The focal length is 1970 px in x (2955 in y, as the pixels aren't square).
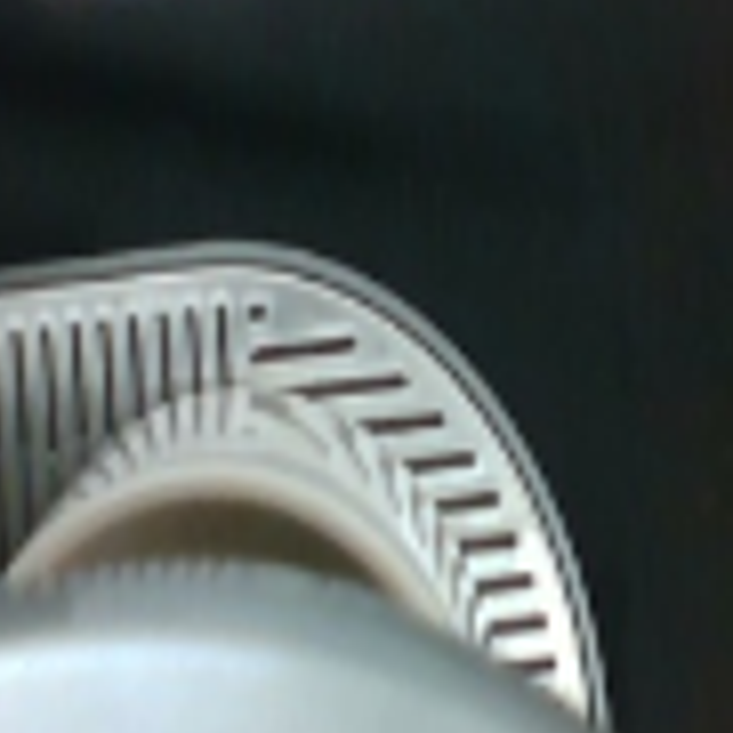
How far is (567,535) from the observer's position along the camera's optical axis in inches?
16.19

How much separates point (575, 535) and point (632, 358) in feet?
0.089

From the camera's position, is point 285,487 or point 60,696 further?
point 285,487

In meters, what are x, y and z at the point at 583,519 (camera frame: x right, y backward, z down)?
(0.045, -0.411, 0.021)

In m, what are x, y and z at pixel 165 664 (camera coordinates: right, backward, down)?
(-0.012, -0.116, 0.012)

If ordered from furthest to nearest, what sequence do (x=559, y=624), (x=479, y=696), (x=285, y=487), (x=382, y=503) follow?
(x=559, y=624) → (x=382, y=503) → (x=285, y=487) → (x=479, y=696)

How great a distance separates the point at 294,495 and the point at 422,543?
2.90 inches

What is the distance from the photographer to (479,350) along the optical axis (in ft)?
1.345

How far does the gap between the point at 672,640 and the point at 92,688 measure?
0.309 meters

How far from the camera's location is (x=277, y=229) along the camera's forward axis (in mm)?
408

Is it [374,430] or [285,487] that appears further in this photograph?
[374,430]

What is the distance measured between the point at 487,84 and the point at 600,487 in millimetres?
60

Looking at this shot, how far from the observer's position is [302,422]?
379 millimetres

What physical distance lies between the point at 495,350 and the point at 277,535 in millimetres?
112

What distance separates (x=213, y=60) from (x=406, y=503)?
0.076 meters

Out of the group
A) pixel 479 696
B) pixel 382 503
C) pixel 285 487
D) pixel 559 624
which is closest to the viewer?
pixel 479 696

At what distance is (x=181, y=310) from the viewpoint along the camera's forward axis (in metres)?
0.388

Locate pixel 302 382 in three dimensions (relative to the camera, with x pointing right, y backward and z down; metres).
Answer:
(-0.013, -0.387, 0.002)

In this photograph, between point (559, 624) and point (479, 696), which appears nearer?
point (479, 696)

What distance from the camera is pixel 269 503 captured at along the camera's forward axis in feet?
0.989

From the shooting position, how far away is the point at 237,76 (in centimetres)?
40.7

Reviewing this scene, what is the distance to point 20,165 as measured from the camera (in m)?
0.405

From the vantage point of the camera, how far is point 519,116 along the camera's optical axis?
1.342 ft
